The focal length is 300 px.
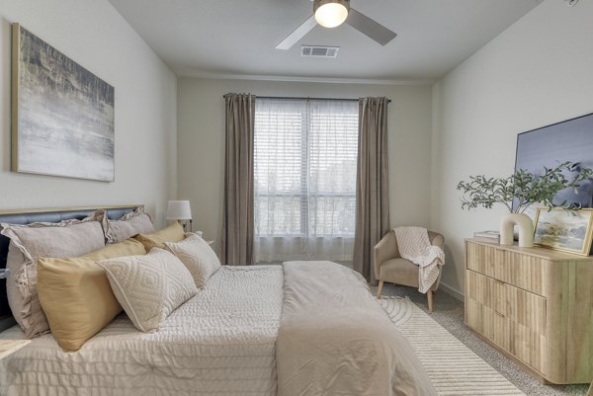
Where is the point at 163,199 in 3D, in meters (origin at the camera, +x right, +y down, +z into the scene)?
(-1.60, 0.02, 3.64)

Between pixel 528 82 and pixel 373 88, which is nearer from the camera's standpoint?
pixel 528 82

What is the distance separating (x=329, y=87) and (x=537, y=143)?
8.27ft

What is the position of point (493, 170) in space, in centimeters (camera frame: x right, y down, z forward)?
(204, -29, 312)

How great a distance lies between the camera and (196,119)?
4086mm

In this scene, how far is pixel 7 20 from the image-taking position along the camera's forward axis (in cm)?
156

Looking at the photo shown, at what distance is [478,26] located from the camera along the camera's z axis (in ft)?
9.35

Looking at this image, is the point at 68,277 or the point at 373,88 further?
the point at 373,88

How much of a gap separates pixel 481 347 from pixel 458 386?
703mm

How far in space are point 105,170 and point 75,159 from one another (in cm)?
35

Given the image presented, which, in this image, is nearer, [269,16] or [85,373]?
[85,373]

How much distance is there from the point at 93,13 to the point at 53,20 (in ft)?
1.65

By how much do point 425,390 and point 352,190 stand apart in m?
3.06

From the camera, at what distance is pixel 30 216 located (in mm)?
1609

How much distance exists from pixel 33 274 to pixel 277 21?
2.62m

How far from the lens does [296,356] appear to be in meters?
1.30

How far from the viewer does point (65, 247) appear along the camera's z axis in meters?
1.59

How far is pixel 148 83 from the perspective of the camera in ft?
10.5

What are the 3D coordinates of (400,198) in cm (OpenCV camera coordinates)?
(147, 1, 427)

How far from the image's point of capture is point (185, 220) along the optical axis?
3.68m

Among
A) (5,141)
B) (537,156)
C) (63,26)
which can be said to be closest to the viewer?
(5,141)

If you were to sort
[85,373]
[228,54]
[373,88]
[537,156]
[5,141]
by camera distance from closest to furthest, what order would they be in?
1. [85,373]
2. [5,141]
3. [537,156]
4. [228,54]
5. [373,88]

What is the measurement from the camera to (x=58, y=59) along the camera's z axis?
188cm
